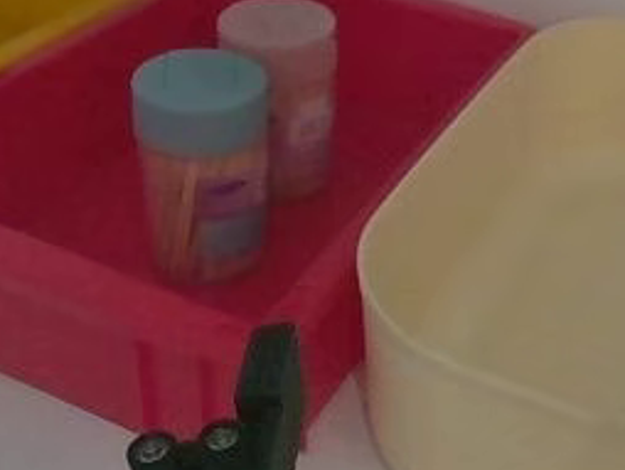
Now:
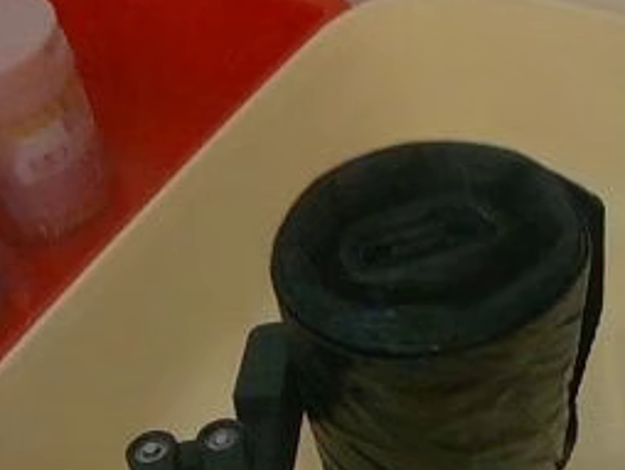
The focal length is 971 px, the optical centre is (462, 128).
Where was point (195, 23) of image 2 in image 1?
[395, 50]
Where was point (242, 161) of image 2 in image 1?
[487, 118]
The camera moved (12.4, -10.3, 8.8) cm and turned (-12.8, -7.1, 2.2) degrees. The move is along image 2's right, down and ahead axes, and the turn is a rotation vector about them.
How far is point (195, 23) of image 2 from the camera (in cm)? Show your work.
Match in image 1: (395, 50)
Lens distortion: small
Without the rotation = (395, 50) rotated by (12.8, 7.1, -2.2) degrees = (508, -176)
Parallax in x = 508 − 195 = 313 px
Pixels from centre = 508 − 462 = 46 px
Depth = (focal length × move right − pixels from centre × move ahead) / parallax = (971 × 12.4 − 46 × 8.8) / 313 = (12040.4 − 404.8) / 313 = 11635.6 / 313 = 37.2 cm
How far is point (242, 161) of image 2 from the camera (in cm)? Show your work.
Match in image 1: (487, 118)
Lens distortion: small
Without the rotation = (487, 118) rotated by (12.8, 7.1, -2.2) degrees = (607, -108)
Parallax in x = 607 − 242 = 365 px
Pixels from centre = 607 − 462 = 145 px
Depth = (focal length × move right − pixels from centre × move ahead) / parallax = (971 × 12.4 − 145 × 8.8) / 365 = (12040.4 − 1276) / 365 = 10764.4 / 365 = 29.5 cm
